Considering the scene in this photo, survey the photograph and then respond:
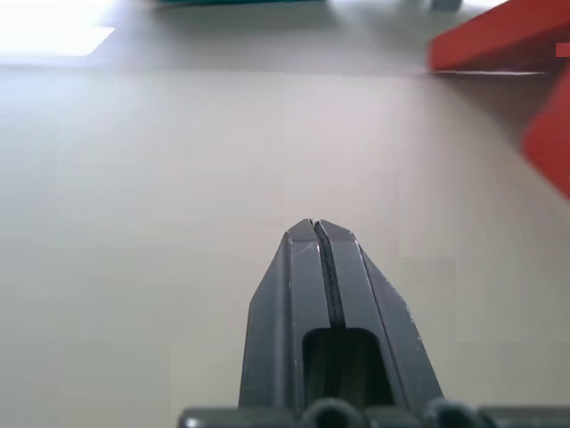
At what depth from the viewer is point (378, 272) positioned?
73 millimetres

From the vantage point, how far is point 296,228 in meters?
0.085

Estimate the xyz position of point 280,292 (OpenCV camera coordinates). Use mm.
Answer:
(-1, 15, 68)

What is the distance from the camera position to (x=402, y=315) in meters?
0.065

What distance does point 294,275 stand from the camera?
0.227ft

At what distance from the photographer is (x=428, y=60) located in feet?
0.863

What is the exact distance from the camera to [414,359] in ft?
0.192

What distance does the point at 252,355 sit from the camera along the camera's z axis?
2.41 inches

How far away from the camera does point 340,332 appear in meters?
0.062

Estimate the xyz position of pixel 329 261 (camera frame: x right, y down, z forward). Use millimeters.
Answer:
(9, 10, 73)

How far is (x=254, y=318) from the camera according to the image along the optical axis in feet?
0.221

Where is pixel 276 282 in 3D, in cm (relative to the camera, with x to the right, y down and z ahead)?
(-0.2, 1.3, 7.1)
